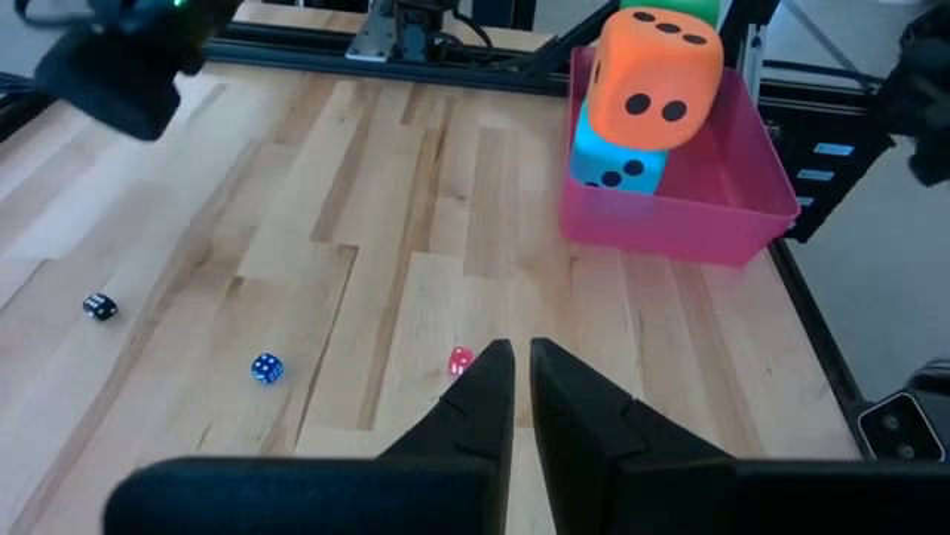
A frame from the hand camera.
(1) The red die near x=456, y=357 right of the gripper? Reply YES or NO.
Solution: NO.
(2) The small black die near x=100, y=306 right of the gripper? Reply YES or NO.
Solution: NO.
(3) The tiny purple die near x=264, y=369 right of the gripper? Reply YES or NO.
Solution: NO.
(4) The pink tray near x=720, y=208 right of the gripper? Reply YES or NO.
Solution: YES.
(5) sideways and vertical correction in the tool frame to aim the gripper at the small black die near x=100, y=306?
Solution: Move 10.7 inches to the left and 3.1 inches down.
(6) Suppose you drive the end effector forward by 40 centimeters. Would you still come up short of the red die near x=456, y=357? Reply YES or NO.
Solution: NO.
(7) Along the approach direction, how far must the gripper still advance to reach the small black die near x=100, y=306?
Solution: The small black die near x=100, y=306 is 8.0 inches ahead.
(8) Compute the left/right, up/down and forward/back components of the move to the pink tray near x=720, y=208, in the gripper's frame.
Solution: In the end effector's frame, the offset from the fingertips to the pink tray near x=720, y=208 is 6.8 inches to the right, 1.0 inches down and 10.4 inches forward.
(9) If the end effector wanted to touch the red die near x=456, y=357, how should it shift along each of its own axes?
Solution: Using the gripper's own axes, the move from the fingertips to the red die near x=456, y=357 is 1.0 inches to the left, 4.5 inches down and 7.7 inches forward.
